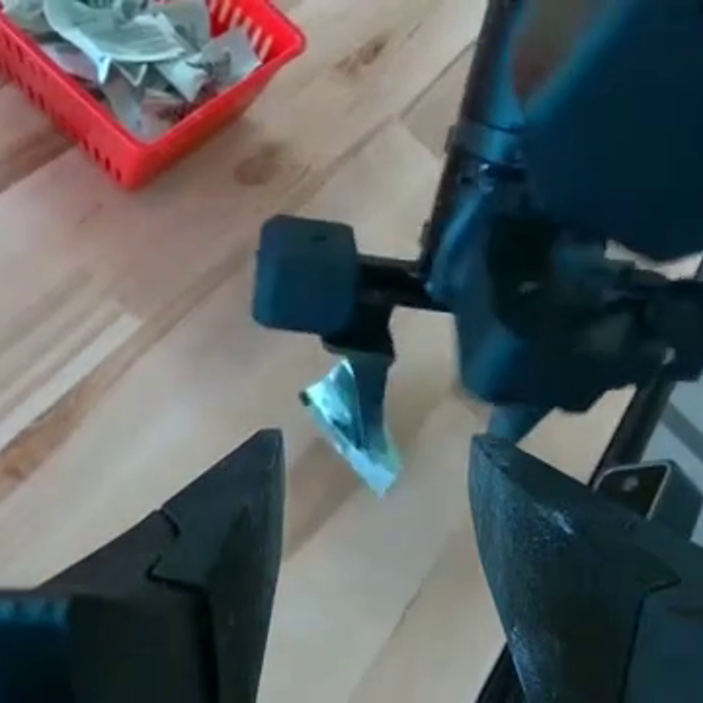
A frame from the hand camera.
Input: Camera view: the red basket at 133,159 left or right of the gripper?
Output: Left, I think.
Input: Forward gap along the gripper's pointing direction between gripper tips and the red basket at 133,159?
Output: 18.7 centimetres in the pointing direction.
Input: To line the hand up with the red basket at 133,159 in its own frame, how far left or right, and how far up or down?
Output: You'd move 9.4 centimetres to the left and 4.3 centimetres up.
